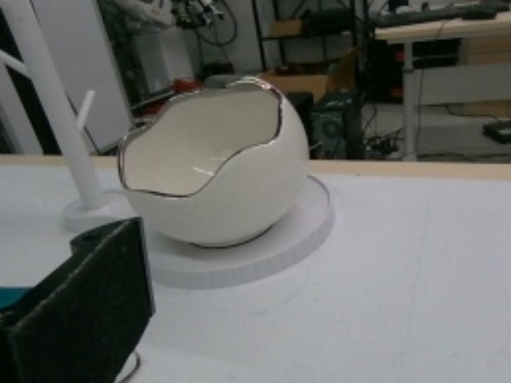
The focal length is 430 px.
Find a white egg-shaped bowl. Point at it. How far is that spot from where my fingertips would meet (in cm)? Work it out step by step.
Where the fingertips would meet: at (339, 241), depth ≈ 11.2 cm
White egg-shaped bowl: at (212, 129), depth ≈ 34.9 cm
Forward = object depth - fingertip depth = 34.9 - 11.2 = 23.7 cm
Right of the fingertips ≈ -8.5 cm
Down from the fingertips ≈ -7.8 cm
Distance = sqrt(forward^2 + right^2 + down^2) = sqrt(23.7^2 + (-8.5)^2 + (-7.8)^2) = 26.4 cm
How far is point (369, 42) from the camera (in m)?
2.75
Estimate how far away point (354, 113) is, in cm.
186.1
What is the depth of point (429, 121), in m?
2.46
